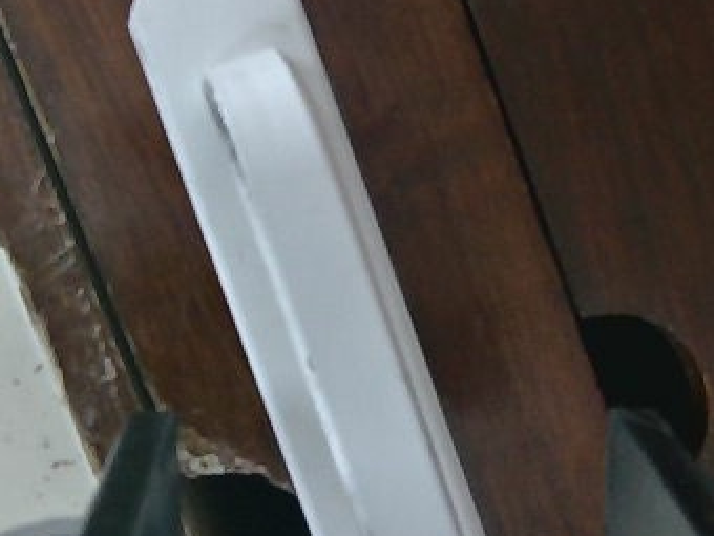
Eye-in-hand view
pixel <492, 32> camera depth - 18 cm
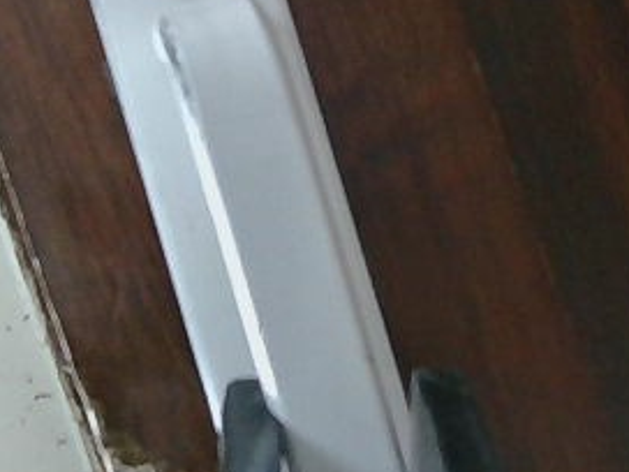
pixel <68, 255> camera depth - 17 cm
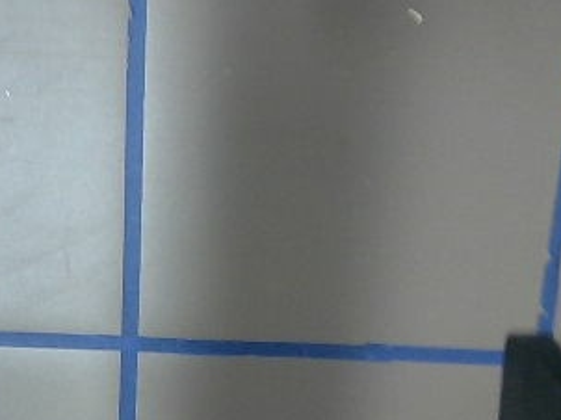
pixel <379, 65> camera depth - 47 cm
